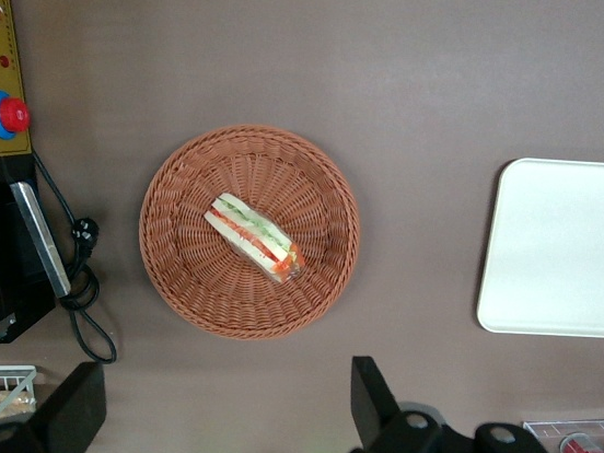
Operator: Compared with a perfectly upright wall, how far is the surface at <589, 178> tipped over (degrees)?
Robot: 90
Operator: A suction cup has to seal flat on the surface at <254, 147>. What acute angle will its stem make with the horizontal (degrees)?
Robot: 41
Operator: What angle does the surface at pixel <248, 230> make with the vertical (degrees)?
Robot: 37
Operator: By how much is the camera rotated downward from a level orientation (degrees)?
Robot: 77
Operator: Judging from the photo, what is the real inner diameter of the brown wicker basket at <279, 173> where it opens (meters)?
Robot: 0.28
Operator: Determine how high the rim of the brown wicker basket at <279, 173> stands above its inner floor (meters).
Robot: 0.04
